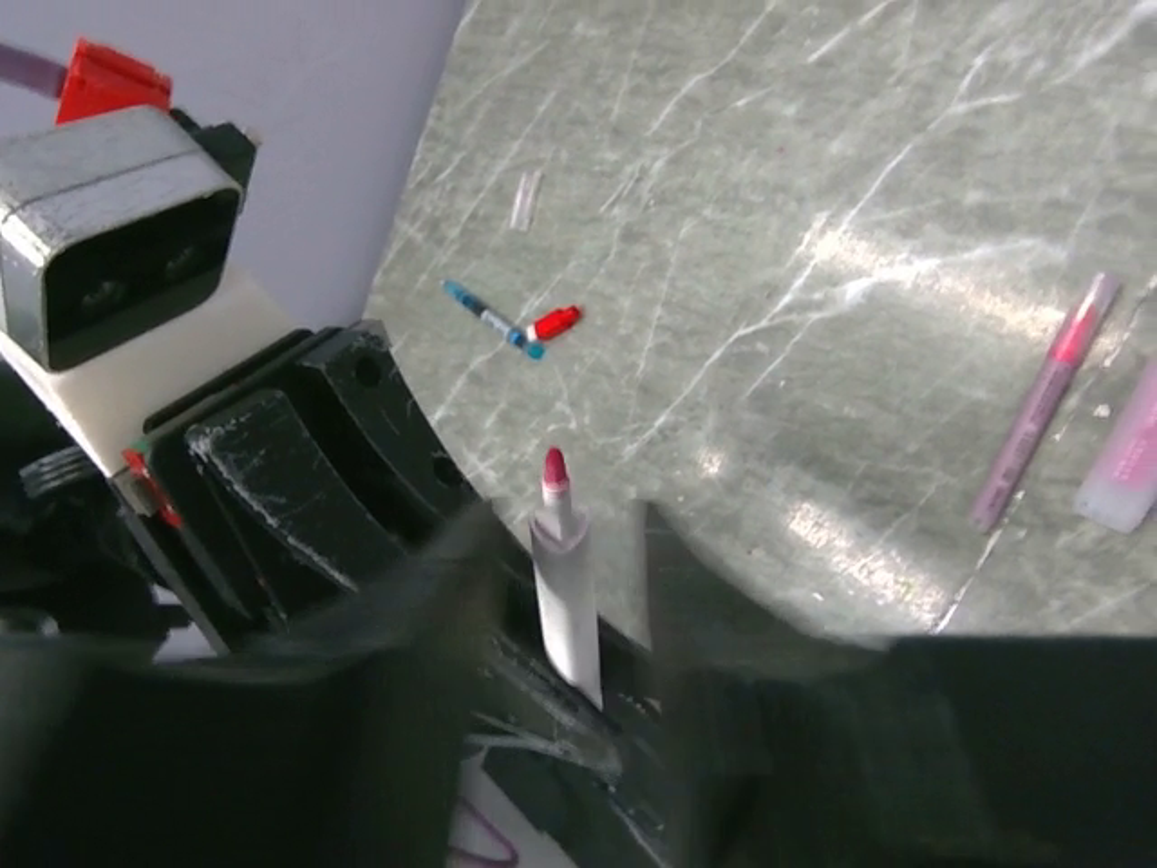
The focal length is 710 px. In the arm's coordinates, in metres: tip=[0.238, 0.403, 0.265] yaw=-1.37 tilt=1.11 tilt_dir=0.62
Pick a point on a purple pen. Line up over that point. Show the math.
Purple pen: at (1078, 330)
Spot straight below the gripper: (566, 518)
Error right in the image ≈ 0.073 m
Error up in the image ≈ 0.073 m
Image right, in the arm's axes = (cos(yaw), sin(yaw)) = (cos(-1.37), sin(-1.37)) = (0.199, -0.980)
Image up, in the arm's axes = (-sin(yaw), cos(yaw)) = (0.980, 0.199)
Move = error right * image right + error up * image up = 0.073 * (0.199, -0.980) + 0.073 * (0.980, 0.199) = (0.086, -0.057) m
Target = tip + move = (0.238, 0.403) + (0.086, -0.057) = (0.324, 0.346) m
Distance to move = sqrt(0.086^2 + (-0.057)^2) = 0.103 m
Lined up already (within 0.02 m)? 0.103 >= 0.02, so no
